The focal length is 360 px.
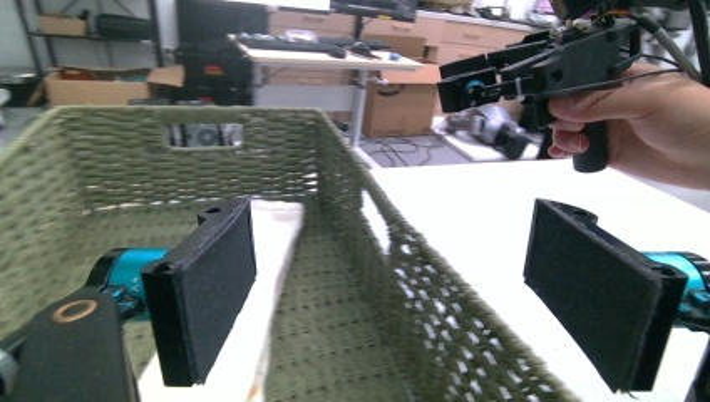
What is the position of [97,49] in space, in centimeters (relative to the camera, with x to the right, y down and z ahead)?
(-186.0, -109.3, 261.4)

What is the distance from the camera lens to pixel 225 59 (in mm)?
2551

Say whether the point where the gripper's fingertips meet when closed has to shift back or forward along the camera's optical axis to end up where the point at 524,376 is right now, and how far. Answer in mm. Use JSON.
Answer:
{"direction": "forward", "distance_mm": 46}

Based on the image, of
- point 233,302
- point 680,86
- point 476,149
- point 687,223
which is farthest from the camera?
point 476,149

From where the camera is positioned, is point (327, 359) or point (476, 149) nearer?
point (327, 359)

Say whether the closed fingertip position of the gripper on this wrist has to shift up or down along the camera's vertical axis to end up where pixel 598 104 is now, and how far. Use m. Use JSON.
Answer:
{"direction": "up", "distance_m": 0.071}

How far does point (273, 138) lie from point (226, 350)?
0.242 metres

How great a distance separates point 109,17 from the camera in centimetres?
246.0

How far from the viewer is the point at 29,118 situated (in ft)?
7.416

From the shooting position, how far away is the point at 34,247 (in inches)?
10.52

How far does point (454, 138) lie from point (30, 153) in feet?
9.115

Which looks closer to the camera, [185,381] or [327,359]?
[185,381]

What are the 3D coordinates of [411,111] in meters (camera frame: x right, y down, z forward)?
(0.422, -0.649, 2.667)

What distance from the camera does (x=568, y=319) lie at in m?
0.084

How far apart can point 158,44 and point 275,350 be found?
9.472 feet

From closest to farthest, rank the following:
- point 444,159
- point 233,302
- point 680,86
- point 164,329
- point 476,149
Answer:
point 164,329, point 233,302, point 680,86, point 444,159, point 476,149

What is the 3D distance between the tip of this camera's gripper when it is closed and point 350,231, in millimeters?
234

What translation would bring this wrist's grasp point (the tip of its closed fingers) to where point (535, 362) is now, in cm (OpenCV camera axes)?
(6.8, 6.4, 4.3)

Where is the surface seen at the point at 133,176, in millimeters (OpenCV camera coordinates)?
(-238, -25, 389)

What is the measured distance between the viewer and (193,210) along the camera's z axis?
0.413 metres

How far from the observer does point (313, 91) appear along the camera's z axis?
1.976 metres

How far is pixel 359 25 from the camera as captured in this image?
79.48 inches

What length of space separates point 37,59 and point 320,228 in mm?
3031

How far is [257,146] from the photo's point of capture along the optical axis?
419mm

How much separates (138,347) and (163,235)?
0.136m

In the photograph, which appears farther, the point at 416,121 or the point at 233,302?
the point at 416,121

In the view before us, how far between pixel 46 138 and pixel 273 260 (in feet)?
0.707
